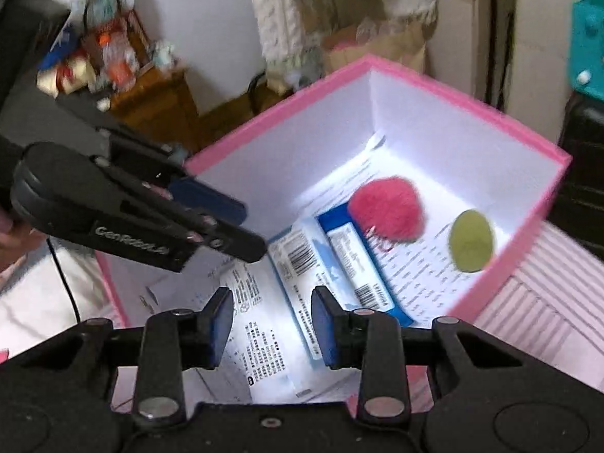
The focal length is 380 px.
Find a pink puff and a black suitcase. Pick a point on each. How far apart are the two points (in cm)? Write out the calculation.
Pink puff: pixel (385, 208), depth ≈ 30.6 cm
Black suitcase: pixel (597, 194), depth ≈ 60.5 cm
Difference across the image ≈ 62.3 cm
Depth difference = 60.5 - 30.6 = 29.9 cm
Straight-line distance = √(difference across the image² + depth difference²) = √(62.3² + 29.9²) = 69.1 cm
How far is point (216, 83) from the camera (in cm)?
155.2
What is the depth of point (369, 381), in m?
0.066
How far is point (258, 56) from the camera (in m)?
1.573
